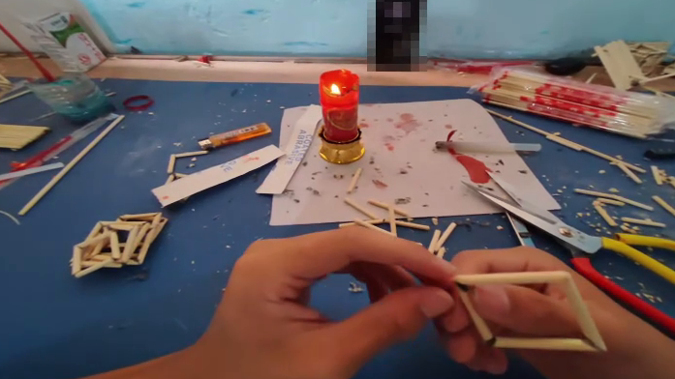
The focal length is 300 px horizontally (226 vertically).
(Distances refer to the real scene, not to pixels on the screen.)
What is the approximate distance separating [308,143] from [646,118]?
0.42 m

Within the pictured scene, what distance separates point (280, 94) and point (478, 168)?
0.31 metres

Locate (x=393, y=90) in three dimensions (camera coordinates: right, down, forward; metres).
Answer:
(0.089, -0.206, 0.442)

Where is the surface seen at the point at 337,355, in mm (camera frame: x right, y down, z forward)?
(0, 77, 120)

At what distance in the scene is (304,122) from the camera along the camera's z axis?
37.9 centimetres

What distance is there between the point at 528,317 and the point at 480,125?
0.32 metres

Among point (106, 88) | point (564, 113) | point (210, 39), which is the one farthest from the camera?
point (210, 39)

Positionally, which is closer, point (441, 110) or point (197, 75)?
point (441, 110)

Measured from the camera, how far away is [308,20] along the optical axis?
18.35 inches

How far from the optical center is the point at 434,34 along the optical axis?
0.46m

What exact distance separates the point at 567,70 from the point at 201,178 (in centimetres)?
61.5

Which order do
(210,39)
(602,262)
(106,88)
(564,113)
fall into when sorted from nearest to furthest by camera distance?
(602,262) → (564,113) → (106,88) → (210,39)

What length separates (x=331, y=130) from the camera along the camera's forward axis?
0.30 meters

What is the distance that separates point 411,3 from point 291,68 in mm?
237

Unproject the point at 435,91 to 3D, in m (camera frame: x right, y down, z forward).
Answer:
(0.152, -0.200, 0.432)

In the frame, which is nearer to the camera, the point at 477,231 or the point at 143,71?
the point at 477,231

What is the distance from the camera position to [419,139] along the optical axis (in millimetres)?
360

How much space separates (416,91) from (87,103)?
0.46 metres

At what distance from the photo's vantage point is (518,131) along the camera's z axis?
0.37 meters

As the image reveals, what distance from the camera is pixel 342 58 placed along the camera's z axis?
1.738 feet

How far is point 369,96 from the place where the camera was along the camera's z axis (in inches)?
17.03

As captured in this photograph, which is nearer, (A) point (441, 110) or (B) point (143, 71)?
(A) point (441, 110)

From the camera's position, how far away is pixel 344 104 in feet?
0.85
